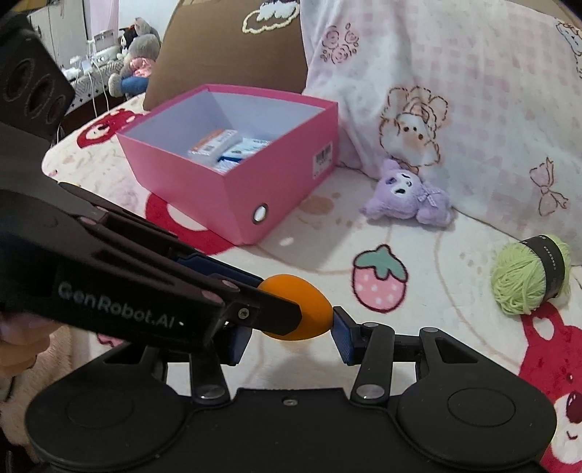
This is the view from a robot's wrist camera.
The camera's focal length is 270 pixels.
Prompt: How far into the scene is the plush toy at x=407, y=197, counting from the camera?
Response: Maybe 11.8in.

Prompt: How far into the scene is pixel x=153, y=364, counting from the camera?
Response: Maybe 2.6in.

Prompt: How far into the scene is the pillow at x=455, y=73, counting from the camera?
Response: Maybe 10.2in.

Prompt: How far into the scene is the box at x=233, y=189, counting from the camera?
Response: Maybe 9.6in.

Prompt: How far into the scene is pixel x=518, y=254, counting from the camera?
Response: Maybe 8.2in.

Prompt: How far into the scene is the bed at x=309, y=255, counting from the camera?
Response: Maybe 11.9in.

